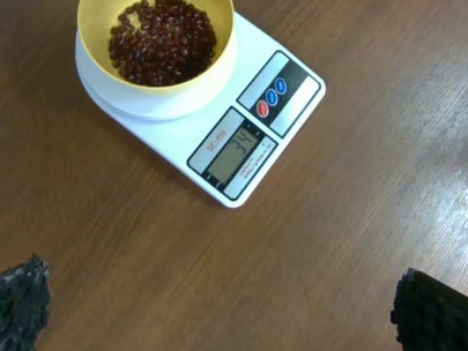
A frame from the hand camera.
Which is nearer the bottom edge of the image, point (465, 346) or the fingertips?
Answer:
Point (465, 346).
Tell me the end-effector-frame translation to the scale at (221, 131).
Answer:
Left: 0.6 centimetres, down: 5.7 centimetres, forward: 24.1 centimetres.
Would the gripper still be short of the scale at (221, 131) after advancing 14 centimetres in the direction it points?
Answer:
Yes.
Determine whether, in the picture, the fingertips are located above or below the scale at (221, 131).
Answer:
Below.
